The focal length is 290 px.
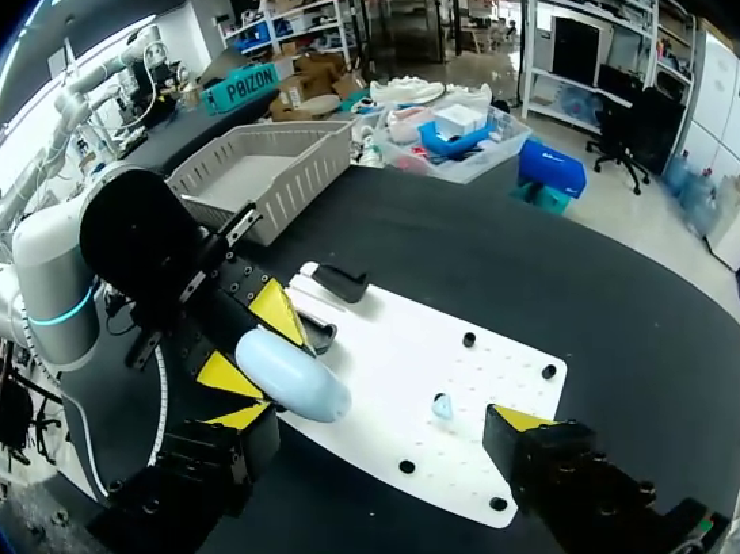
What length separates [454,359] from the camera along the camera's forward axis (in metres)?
0.233

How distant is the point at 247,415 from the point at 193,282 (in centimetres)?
10.4

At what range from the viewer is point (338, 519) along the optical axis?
0.556ft

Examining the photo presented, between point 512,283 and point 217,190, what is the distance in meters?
0.569

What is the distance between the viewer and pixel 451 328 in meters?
0.251

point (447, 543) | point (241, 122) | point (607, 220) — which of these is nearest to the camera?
point (447, 543)

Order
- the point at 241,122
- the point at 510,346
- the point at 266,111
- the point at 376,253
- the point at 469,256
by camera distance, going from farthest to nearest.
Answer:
the point at 266,111, the point at 241,122, the point at 376,253, the point at 469,256, the point at 510,346

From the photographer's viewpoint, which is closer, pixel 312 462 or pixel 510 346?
pixel 312 462

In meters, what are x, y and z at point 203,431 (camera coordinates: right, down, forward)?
(-0.050, 0.044, 0.064)

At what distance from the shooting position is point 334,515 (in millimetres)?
172

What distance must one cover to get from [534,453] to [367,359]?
7.66 inches

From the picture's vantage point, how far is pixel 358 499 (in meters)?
0.179

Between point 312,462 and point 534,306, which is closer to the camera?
point 312,462

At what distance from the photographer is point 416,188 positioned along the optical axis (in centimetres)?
40.3

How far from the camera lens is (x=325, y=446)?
0.205 m

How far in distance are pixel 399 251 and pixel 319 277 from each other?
0.102 m

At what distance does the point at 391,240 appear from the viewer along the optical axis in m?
0.343

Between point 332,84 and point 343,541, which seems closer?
point 343,541

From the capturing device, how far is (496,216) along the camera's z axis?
0.347 m

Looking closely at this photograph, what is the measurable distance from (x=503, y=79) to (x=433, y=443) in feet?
15.042

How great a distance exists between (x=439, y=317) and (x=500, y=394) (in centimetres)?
9.2

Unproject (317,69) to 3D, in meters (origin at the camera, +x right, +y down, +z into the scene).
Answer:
(-0.524, -2.046, 2.230)

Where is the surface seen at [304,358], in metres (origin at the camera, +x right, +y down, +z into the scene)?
(-0.025, 0.031, 0.104)
